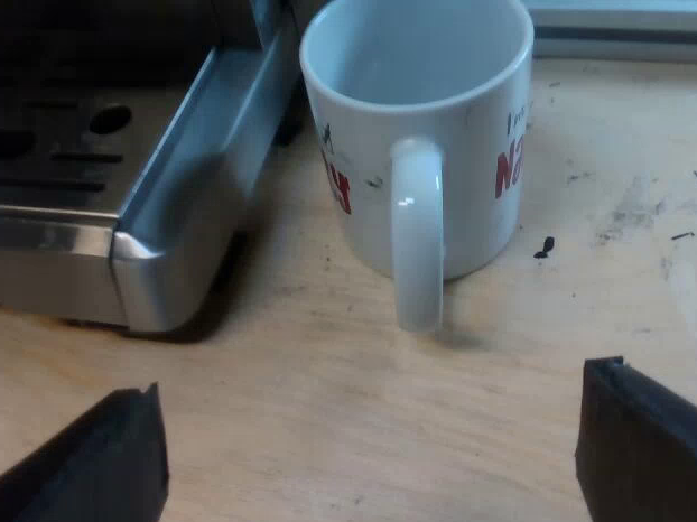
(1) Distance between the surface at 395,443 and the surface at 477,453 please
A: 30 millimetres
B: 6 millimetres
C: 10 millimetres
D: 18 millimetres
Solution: A
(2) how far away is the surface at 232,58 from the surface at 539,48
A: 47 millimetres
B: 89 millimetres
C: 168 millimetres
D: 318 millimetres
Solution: C
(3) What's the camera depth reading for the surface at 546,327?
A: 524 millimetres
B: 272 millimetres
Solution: B
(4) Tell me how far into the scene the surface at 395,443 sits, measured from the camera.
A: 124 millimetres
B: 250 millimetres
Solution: B
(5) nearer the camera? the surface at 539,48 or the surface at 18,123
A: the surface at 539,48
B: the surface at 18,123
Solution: B
